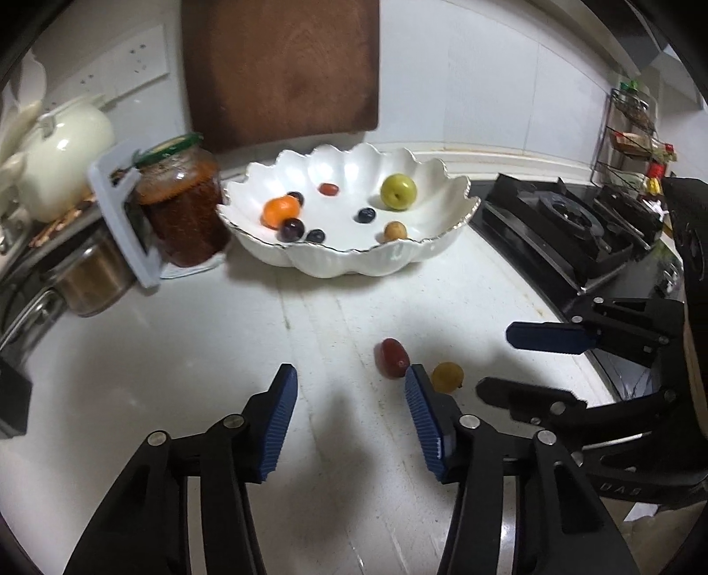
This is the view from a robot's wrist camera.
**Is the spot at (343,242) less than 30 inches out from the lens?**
Yes

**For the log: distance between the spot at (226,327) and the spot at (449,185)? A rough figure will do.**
~12 inches

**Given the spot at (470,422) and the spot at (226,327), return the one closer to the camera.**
The spot at (470,422)

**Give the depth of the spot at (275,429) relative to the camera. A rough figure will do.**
~3 inches

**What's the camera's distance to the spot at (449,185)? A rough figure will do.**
~12 inches

